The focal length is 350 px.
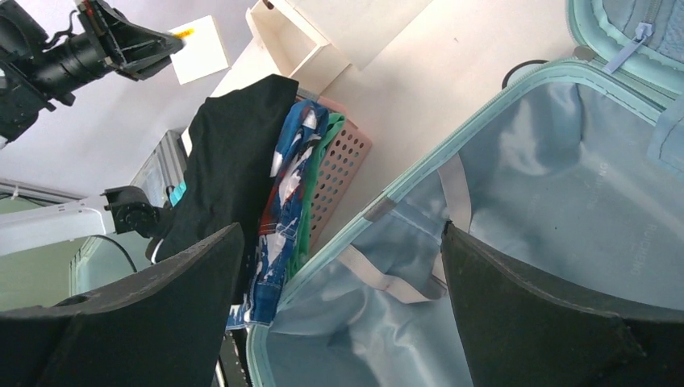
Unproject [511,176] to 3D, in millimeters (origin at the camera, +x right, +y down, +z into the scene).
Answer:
(168, -18, 349)

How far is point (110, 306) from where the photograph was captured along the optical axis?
0.067m

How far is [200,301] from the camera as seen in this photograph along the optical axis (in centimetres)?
10.4

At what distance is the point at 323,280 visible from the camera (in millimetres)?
377

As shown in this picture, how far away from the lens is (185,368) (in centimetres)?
9.4

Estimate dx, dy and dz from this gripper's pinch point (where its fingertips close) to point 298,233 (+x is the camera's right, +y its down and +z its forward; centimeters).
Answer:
(-4.9, 2.7, 23.9)

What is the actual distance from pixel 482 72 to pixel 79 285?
117.3cm

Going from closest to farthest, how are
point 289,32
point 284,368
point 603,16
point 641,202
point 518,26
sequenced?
1. point 603,16
2. point 641,202
3. point 284,368
4. point 518,26
5. point 289,32

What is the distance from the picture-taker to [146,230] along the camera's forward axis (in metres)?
0.658

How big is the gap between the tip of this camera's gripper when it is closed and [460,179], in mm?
216

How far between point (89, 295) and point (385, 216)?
11.04 inches

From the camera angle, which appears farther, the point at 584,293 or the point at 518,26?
the point at 518,26

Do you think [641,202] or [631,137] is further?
[641,202]

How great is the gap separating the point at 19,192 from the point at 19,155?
11.6 cm

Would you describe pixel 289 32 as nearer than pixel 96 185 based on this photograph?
Yes

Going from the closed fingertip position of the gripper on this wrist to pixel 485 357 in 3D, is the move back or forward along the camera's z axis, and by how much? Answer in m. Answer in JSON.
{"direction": "back", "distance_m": 0.047}

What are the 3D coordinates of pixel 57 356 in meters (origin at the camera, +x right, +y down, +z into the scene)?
(-0.045, 0.025, 0.053)

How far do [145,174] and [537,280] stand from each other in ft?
3.359

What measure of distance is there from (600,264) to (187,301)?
341 mm

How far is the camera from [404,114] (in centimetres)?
47.8

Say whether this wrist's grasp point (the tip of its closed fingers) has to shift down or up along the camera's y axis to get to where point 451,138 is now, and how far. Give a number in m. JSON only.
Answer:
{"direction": "up", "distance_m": 0.065}

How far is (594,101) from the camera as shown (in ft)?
0.868

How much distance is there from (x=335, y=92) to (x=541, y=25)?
298 millimetres

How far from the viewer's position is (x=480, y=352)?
106mm

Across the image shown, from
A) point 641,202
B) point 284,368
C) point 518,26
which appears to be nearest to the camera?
point 641,202

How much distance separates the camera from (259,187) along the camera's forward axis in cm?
37.5

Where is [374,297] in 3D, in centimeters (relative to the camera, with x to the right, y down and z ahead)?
(3.5, 11.9, 40.0)
